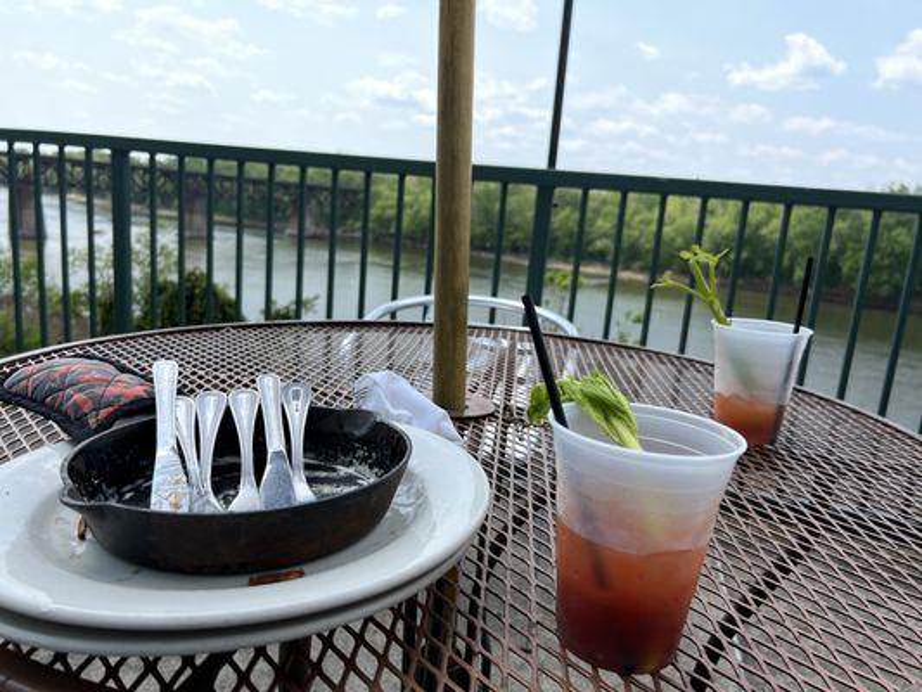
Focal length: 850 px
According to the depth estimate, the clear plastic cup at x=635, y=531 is 0.386 m from the camera.
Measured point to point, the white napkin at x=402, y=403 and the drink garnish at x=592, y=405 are 0.235 m apart.
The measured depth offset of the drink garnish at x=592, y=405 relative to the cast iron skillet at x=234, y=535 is 0.056 m.
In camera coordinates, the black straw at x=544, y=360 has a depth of 0.413 m.
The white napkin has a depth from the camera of 0.624 m.
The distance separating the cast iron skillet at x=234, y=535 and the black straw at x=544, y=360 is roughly 0.164 m.
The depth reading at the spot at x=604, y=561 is 0.395 m.
